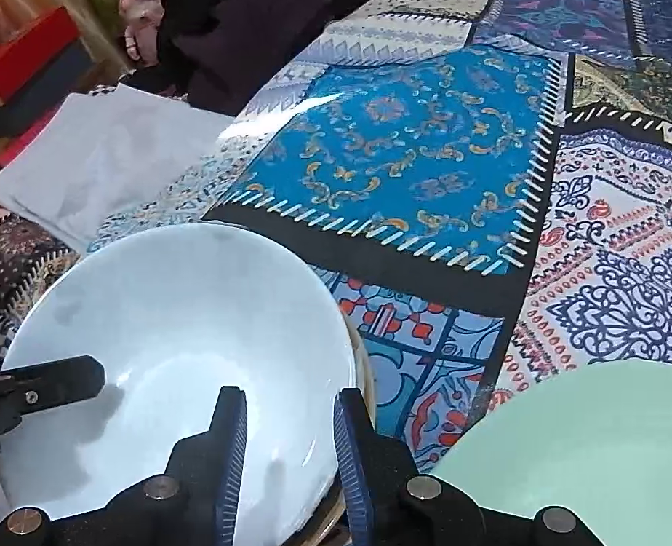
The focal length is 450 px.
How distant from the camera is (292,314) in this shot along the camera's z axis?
15.0 centimetres

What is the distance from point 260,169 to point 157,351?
18.0 cm

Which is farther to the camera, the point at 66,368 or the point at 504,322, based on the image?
the point at 504,322

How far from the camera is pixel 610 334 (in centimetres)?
17.7

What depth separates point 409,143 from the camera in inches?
12.03

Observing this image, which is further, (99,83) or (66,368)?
(99,83)

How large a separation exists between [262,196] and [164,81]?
0.537 metres

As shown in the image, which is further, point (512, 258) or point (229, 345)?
point (512, 258)

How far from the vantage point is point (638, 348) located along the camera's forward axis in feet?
0.553

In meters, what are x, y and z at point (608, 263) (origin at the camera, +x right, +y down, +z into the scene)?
(0.141, -0.006, 0.201)

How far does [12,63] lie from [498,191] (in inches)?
35.60

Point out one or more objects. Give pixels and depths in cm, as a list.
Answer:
- white bowl (165, 351): 16.6 cm
- pale green plate (623, 511): 12.7 cm

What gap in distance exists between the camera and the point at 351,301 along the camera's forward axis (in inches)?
9.07

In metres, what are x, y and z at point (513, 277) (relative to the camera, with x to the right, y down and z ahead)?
(0.092, 0.002, 0.219)

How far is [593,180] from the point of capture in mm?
242

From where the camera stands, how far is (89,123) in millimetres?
612

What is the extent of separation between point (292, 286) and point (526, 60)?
330 millimetres

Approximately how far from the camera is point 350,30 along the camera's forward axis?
0.481 m
